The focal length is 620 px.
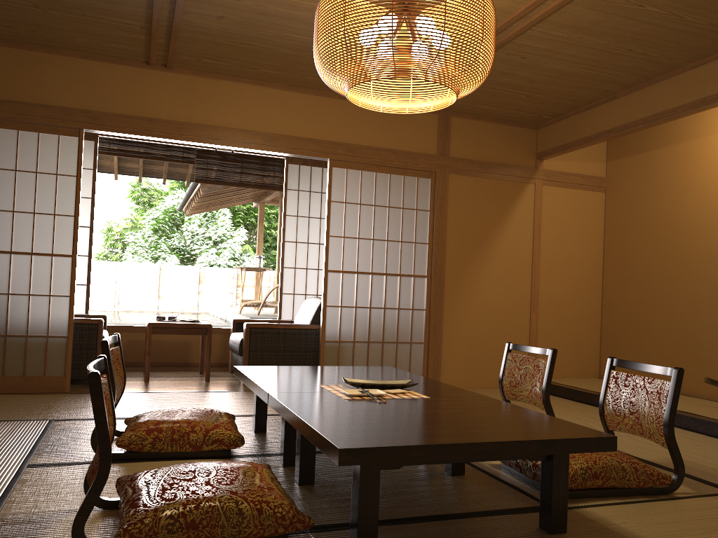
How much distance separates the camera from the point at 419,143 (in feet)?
18.0

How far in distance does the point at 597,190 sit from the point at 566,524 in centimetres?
464

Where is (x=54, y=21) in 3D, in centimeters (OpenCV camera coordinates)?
(-199, -170, 405)

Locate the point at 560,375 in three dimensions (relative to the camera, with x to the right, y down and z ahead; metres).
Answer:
(1.94, 0.91, 5.99)

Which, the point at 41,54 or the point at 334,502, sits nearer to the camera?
the point at 334,502

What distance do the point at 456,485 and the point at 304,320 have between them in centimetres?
332

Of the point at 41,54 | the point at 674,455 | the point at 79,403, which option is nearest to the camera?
the point at 674,455

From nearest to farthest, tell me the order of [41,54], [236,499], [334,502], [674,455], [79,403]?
[236,499]
[334,502]
[674,455]
[79,403]
[41,54]

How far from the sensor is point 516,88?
493 cm

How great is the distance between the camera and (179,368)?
624cm

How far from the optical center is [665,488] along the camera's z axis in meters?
2.67

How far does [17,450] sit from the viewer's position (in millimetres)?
2920

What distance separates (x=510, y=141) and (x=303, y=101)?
1.99 m

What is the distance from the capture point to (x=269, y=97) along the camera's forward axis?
16.6 feet

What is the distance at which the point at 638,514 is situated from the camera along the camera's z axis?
2.39m

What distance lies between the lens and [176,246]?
16.6 metres

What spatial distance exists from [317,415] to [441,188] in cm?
368

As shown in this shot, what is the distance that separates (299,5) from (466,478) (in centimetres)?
280

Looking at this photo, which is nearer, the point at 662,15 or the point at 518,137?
the point at 662,15

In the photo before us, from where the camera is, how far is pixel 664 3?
3465mm

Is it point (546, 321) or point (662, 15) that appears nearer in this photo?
point (662, 15)

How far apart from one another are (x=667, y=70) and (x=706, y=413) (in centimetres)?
243

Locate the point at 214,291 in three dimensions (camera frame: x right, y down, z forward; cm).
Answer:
(-291, 21, 1251)
